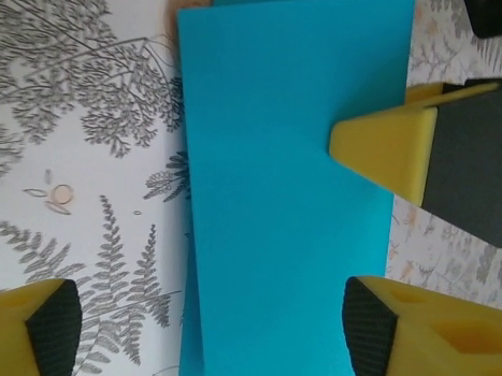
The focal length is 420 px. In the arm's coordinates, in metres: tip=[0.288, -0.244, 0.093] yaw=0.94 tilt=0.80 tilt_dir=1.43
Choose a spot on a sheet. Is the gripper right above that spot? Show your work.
Sheet: at (286, 196)
Where the gripper would land: (65, 222)
Error right in the picture: about 0.077 m
Error up in the picture: about 0.003 m
Picture right, in the arm's axes = (cos(yaw), sin(yaw)) = (cos(0.94), sin(0.94)) = (0.590, 0.808)
Picture up, in the arm's axes = (-sin(yaw), cos(yaw)) = (-0.808, 0.590)
Move = error right * picture right + error up * picture up = 0.077 * (0.590, 0.808) + 0.003 * (-0.808, 0.590) = (0.043, 0.064) m
Goal = tip + move = (0.288, -0.244) + (0.043, 0.064) = (0.331, -0.180) m
Length of the move = sqrt(0.043^2 + 0.064^2) = 0.077 m
Lined up (within 0.02 m)? 0.077 >= 0.02, so no
